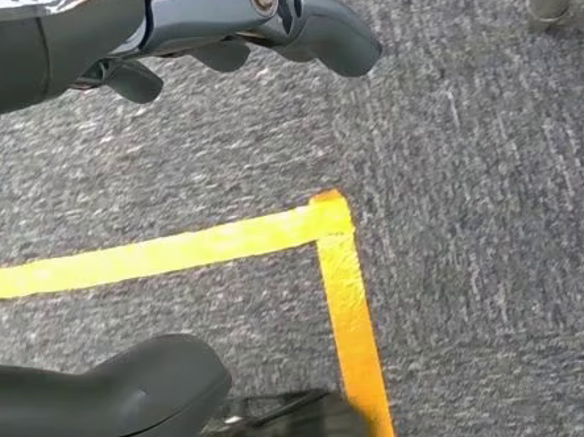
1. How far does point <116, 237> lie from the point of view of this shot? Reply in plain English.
The camera depth at point <116, 237> is 25.3 cm.
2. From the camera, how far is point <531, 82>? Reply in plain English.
Seen from the camera, point <531, 82> lies at a depth of 23.5 cm.
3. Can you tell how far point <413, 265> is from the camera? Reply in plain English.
Measured from the camera, point <413, 265> is 23.4 cm away.
